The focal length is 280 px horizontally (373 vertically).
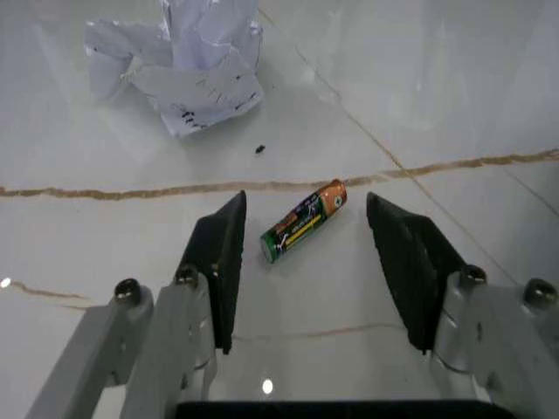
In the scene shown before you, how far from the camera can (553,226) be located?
12.5 cm

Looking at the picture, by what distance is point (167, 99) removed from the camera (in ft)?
0.510

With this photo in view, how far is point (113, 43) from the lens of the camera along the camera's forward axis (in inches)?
7.44

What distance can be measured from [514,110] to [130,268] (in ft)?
0.743

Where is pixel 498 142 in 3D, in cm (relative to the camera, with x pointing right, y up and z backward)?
(12.5, 2.9, -15.7)

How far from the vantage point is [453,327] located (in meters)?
0.084

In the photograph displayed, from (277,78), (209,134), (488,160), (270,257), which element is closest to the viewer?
(270,257)

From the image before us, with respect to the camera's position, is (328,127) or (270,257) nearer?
(270,257)

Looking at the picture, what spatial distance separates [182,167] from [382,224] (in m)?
0.113

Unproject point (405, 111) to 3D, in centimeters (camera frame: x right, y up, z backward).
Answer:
(8.3, 4.8, -18.1)

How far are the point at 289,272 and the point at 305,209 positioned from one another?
0.079ft

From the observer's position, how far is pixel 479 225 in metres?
0.128

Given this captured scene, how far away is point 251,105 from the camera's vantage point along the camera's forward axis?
0.187m

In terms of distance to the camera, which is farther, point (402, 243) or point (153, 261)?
point (153, 261)

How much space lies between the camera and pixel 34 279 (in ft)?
0.432

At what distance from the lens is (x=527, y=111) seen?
170 millimetres

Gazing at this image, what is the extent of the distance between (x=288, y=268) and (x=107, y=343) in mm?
71
